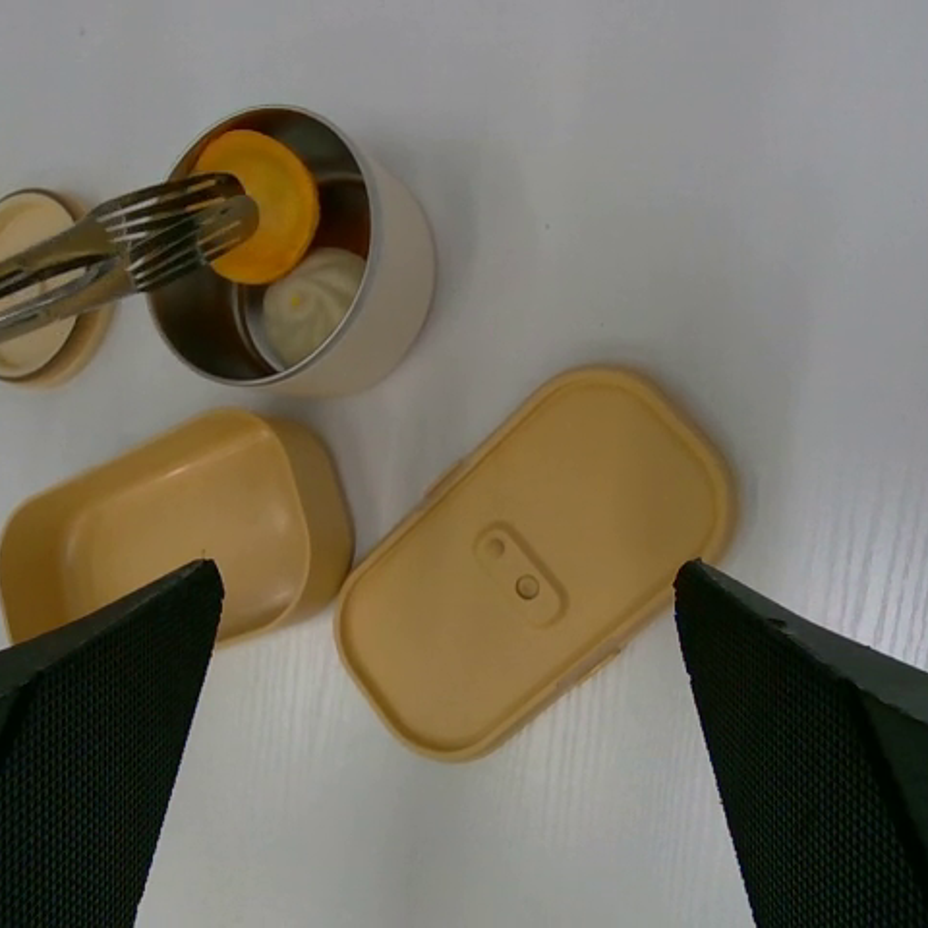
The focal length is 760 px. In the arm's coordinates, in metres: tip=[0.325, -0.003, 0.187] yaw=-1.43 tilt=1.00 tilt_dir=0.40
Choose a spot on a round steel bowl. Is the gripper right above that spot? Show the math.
Round steel bowl: at (393, 252)
Where the gripper would land: (601, 553)
Error right in the picture ≈ -0.072 m
Error up in the picture ≈ 0.116 m
Picture right, in the arm's axes = (cos(yaw), sin(yaw)) = (cos(-1.43), sin(-1.43)) = (0.140, -0.990)
Picture up, in the arm's axes = (-sin(yaw), cos(yaw)) = (0.990, 0.140)
Move = error right · picture right + error up · picture up = -0.072 · (0.140, -0.990) + 0.116 · (0.990, 0.140) = (0.105, 0.088) m
Goal = tip + move = (0.325, -0.003) + (0.105, 0.088) = (0.430, 0.085) m
Length of the move = √(0.105² + 0.088²) = 0.137 m
Lined up (within 0.02 m)? 0.137 ≥ 0.02, so no
